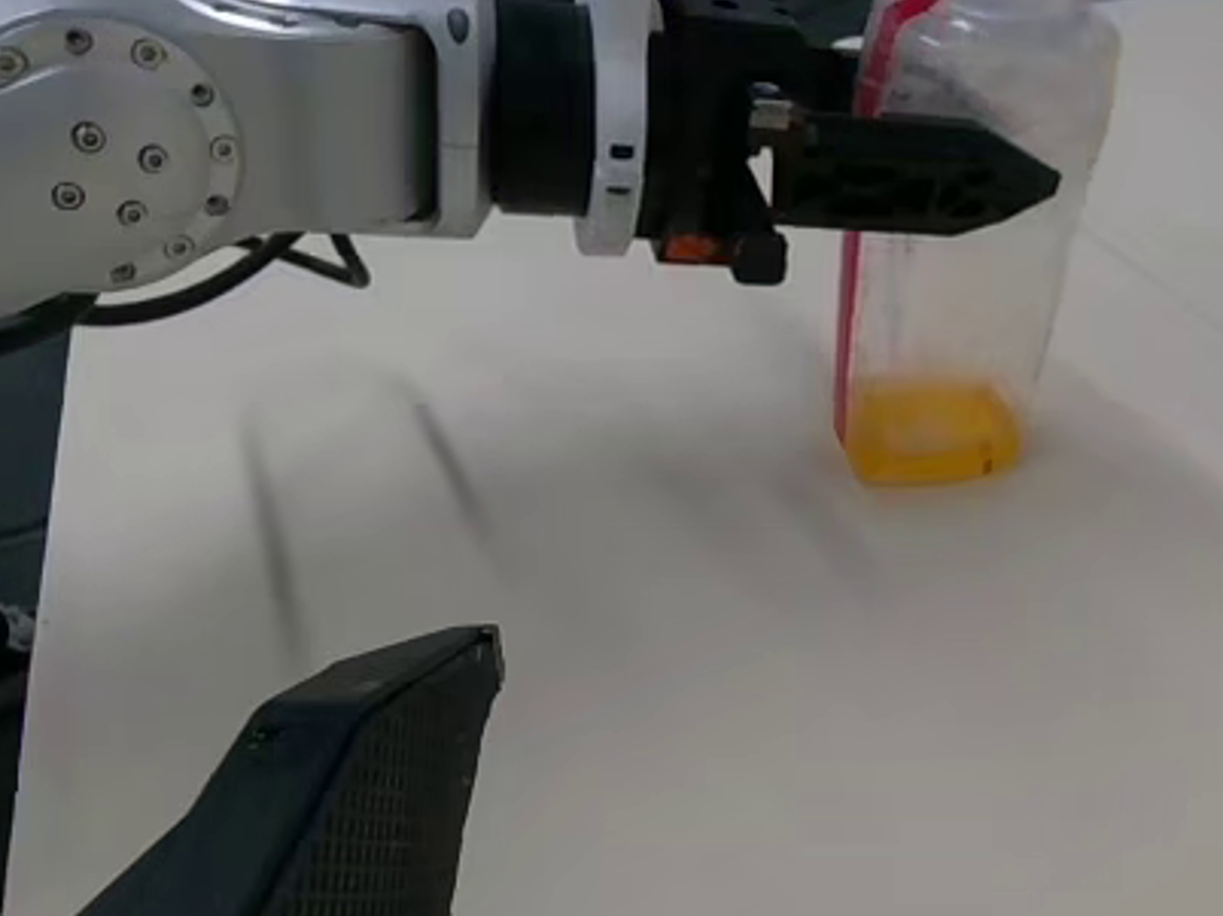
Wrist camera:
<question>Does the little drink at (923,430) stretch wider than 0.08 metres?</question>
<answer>no</answer>
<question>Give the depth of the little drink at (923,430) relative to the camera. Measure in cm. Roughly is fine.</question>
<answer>That's 35 centimetres.</answer>
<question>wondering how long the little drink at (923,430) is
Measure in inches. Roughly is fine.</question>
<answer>About 2 inches, I think.</answer>
